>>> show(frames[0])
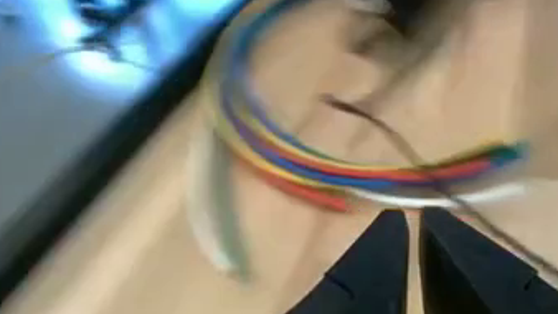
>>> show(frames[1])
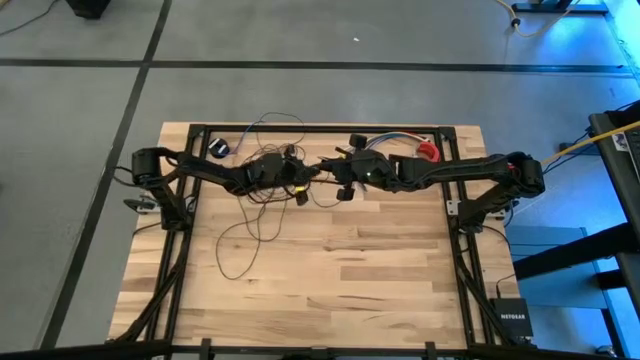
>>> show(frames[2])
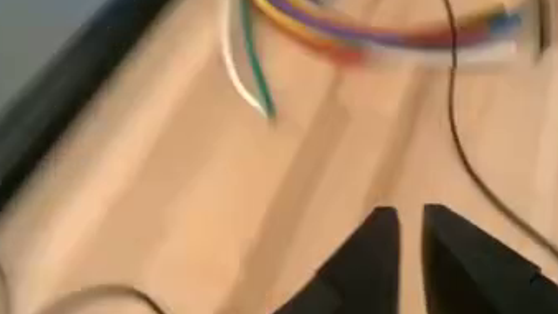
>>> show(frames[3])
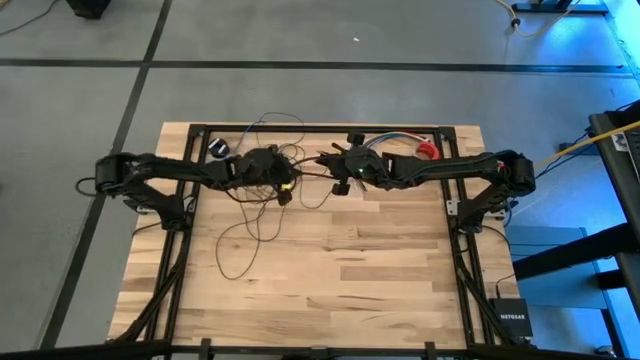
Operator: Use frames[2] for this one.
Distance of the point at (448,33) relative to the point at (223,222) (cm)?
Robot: 16.7 cm
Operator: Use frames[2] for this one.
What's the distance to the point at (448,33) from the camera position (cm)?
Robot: 30.3 cm
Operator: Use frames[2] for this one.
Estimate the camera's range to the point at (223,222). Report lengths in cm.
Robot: 27.5 cm
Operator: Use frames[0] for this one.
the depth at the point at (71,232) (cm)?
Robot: 32.2 cm
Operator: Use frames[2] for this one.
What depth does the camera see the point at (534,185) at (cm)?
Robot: 24.6 cm
